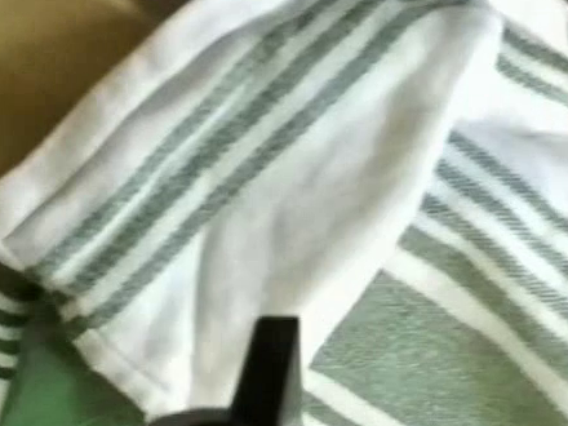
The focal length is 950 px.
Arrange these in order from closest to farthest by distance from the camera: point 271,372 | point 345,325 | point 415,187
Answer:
1. point 271,372
2. point 415,187
3. point 345,325

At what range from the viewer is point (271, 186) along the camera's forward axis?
0.992 ft

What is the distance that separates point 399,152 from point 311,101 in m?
0.031

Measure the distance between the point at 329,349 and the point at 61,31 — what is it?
0.463ft

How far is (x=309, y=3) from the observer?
0.987 feet

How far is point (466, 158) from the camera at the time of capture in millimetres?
300

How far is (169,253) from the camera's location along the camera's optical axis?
1.016 ft

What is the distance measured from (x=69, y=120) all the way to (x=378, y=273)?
4.38 inches

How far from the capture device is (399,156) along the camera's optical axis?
11.55 inches

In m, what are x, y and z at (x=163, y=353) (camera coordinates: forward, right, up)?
(0.318, -0.040, -0.047)

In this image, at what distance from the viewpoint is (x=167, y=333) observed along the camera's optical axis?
31.6 cm

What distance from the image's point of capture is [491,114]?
319mm

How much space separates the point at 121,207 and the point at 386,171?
0.276 ft

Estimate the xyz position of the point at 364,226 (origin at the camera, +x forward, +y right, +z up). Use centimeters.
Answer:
(30.1, 2.6, -0.4)

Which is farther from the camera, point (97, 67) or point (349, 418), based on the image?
point (349, 418)

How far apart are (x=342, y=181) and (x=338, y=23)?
0.049m

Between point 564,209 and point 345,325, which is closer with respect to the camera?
point 564,209

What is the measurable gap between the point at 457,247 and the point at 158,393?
0.112 metres

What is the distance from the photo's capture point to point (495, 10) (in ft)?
1.026

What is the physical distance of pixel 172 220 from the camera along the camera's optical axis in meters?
0.307

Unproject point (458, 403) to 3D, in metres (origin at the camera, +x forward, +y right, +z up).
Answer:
(0.344, 0.065, -0.071)

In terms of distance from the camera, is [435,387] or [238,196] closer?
[238,196]

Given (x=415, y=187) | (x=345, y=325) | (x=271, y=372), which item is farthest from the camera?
(x=345, y=325)
